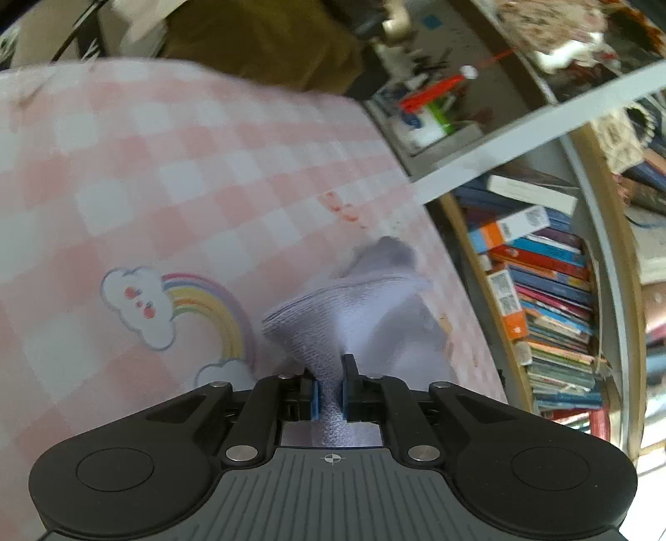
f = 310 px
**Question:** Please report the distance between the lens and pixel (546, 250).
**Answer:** 476 mm

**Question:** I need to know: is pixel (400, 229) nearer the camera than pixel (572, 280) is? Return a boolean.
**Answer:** true

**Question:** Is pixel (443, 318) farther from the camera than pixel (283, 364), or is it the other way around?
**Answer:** pixel (443, 318)

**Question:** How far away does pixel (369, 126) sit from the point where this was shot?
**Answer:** 428 mm

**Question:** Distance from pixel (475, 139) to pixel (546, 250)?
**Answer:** 241 mm

